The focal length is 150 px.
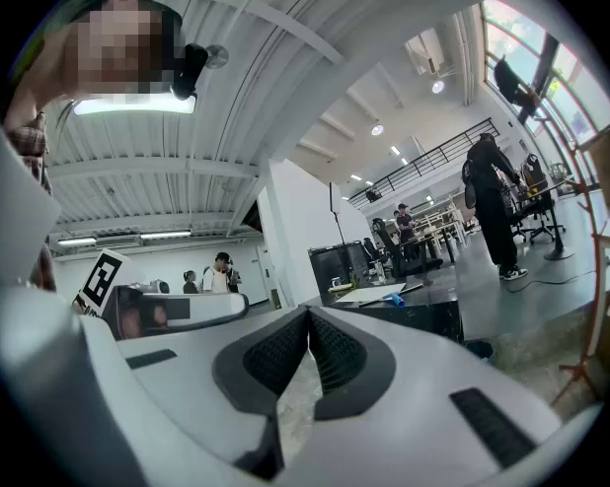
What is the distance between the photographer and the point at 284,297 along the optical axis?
2.37 m

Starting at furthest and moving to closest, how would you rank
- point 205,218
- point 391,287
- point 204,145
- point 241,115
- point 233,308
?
point 205,218 > point 204,145 > point 241,115 > point 391,287 > point 233,308

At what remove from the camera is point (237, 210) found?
10.206 ft

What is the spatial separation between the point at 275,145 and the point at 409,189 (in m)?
5.66

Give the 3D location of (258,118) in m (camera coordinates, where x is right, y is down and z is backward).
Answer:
(-0.582, -1.518, -1.443)

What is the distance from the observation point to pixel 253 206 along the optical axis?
10.931 ft

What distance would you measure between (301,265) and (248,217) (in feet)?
8.53

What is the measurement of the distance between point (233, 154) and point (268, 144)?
55.6cm

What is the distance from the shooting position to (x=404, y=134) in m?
4.54

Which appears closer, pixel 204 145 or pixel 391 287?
pixel 391 287

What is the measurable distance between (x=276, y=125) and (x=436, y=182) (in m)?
5.79

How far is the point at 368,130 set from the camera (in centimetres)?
522.4

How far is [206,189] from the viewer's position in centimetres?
240.5

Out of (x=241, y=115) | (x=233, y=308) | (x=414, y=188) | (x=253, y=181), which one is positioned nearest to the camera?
(x=233, y=308)

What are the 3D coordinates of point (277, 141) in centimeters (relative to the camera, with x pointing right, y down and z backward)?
(-35.4, -130.6, -166.0)

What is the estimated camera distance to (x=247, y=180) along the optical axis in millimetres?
2473

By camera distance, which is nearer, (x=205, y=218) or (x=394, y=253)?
(x=394, y=253)

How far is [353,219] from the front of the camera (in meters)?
4.27

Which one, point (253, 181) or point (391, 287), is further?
point (253, 181)

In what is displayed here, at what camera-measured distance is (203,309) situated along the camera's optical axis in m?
0.12

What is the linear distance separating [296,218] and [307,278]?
761mm

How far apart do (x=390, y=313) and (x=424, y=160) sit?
6638 mm

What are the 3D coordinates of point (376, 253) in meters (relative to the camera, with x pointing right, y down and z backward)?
(1.928, 0.290, -3.780)
